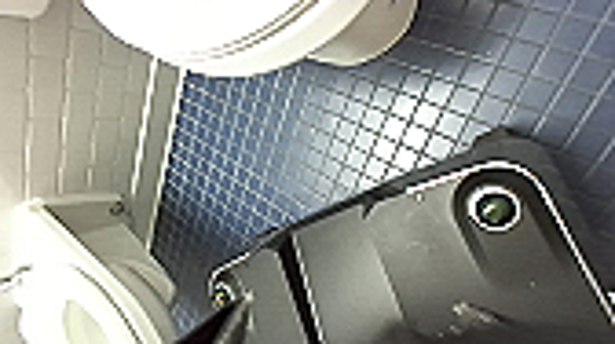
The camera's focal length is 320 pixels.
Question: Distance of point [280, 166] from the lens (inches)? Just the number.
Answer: 35.8

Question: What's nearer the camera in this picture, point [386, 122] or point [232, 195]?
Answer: point [386, 122]

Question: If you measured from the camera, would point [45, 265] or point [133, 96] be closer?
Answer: point [45, 265]

